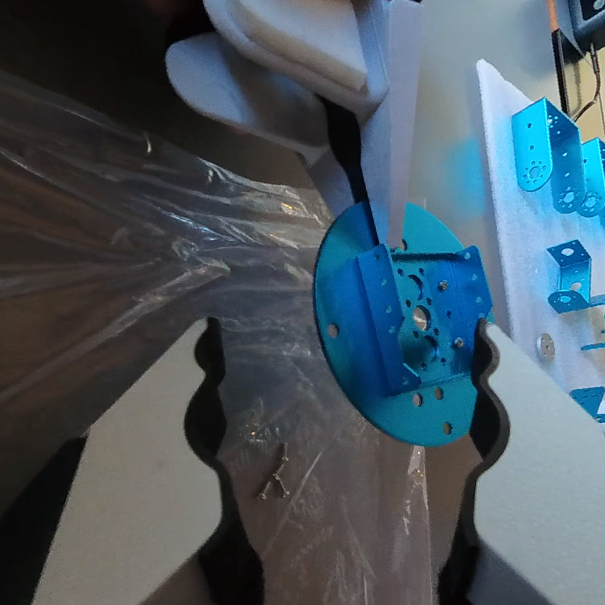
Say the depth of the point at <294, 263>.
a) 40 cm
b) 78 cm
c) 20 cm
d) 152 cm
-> c
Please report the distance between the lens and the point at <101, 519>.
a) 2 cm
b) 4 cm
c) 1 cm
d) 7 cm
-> d
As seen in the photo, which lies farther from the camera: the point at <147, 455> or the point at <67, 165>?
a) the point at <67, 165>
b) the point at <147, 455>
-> a
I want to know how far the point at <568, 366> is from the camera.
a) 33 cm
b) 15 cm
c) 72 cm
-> a
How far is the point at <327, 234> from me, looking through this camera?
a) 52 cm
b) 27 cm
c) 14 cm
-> c
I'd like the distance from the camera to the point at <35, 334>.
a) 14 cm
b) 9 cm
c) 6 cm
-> a
